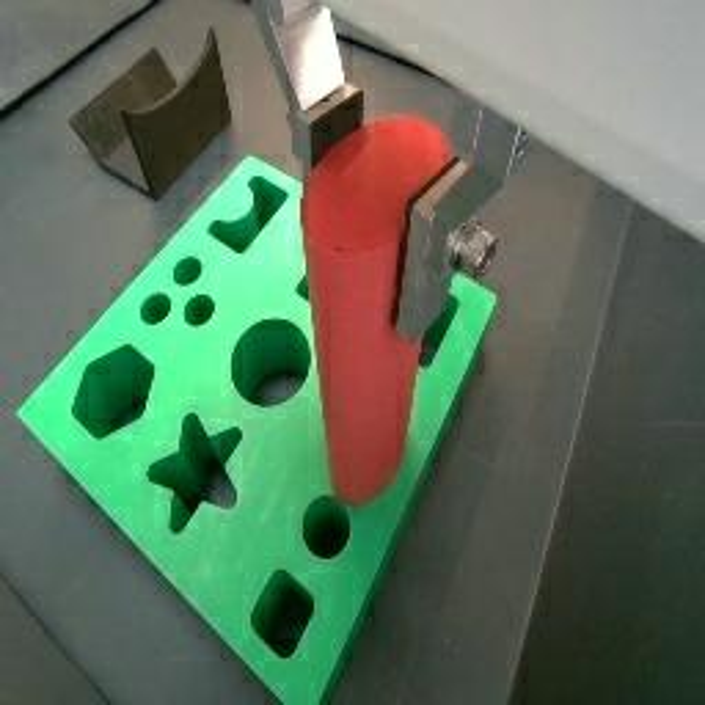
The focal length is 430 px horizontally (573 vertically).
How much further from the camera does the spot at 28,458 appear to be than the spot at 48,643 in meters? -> 0.061 meters behind.
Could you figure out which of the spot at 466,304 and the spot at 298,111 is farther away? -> The spot at 466,304, by depth.
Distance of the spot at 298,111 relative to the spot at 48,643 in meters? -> Looks like 0.269 meters.
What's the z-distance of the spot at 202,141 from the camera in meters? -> I'd estimate 0.456 meters.
